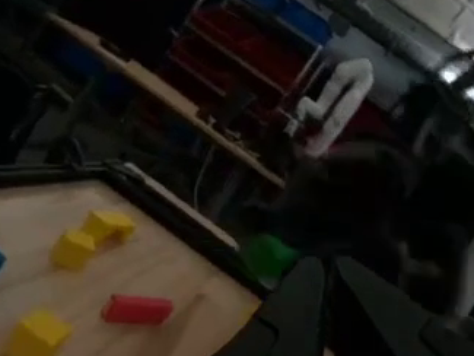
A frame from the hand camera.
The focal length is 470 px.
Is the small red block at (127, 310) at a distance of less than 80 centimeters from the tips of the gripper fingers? yes
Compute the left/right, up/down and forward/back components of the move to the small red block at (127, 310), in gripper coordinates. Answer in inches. Go 6.5 inches to the left, 8.0 inches down and 11.8 inches forward.
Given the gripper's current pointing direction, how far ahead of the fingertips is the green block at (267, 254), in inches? 7.9 inches ahead.
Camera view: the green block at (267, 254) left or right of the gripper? Left, I think.
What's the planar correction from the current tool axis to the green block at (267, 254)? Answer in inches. Aligning the claw with the green block at (267, 254) in gripper coordinates takes 0.9 inches to the left and 3.7 inches down.
